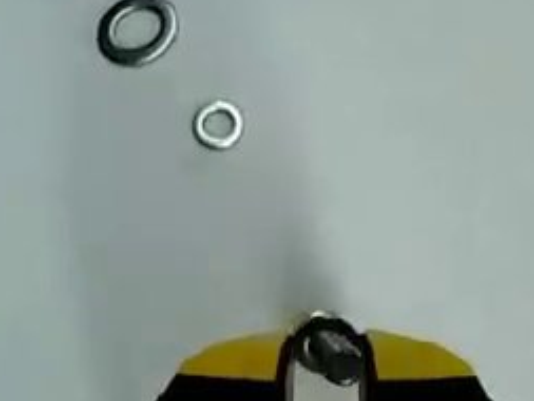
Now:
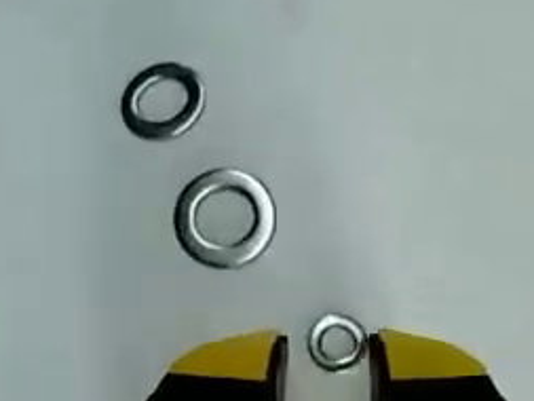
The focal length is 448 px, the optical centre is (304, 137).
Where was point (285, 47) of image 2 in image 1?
out of view
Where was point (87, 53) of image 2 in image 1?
out of view
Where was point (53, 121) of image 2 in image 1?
out of view
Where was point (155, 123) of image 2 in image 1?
out of view
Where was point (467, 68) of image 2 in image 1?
out of view
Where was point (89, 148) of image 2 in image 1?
out of view
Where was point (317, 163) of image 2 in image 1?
out of view
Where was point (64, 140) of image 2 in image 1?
out of view
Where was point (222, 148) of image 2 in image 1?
out of view
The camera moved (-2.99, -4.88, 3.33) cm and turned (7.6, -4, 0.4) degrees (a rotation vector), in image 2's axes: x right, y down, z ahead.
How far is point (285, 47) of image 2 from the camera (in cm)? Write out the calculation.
In image 1: out of view, so can't triangulate
Depth: about 19.3 cm
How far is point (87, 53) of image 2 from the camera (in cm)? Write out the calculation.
In image 1: out of view, so can't triangulate
Depth: about 19.0 cm
